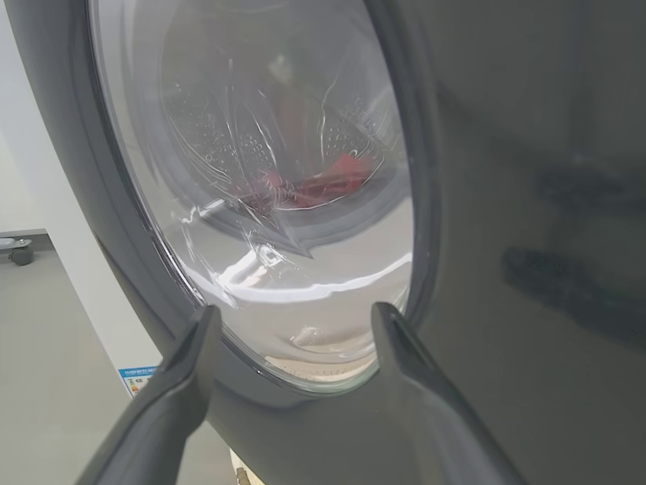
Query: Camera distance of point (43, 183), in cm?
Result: Depth: 35.6cm.
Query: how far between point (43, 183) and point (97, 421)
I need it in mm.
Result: About 415mm.
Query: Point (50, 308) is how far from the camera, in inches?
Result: I'd estimate 31.6in.
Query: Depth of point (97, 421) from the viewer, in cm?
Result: Roughly 56.6cm.
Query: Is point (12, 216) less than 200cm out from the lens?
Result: yes
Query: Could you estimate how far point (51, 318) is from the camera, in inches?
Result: Estimated at 30.4in.
